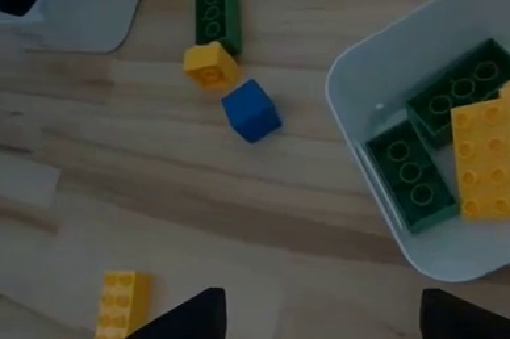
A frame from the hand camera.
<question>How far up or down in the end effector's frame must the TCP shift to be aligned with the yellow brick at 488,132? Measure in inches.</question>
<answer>It's 1.0 inches up.</answer>
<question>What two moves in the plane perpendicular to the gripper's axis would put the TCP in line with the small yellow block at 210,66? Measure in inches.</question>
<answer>Shift 2.8 inches left and 2.4 inches up.</answer>
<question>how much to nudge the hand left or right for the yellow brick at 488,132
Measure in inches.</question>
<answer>3.8 inches right or so.</answer>
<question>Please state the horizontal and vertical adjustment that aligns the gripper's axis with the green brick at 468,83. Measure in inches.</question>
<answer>You'd move 4.0 inches right and 1.9 inches up.</answer>
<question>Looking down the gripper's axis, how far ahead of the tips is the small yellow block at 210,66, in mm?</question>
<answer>261 millimetres along the approach axis.</answer>
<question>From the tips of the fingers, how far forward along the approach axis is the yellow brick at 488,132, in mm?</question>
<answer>135 millimetres.</answer>
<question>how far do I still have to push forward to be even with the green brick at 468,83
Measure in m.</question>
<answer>0.179 metres.</answer>
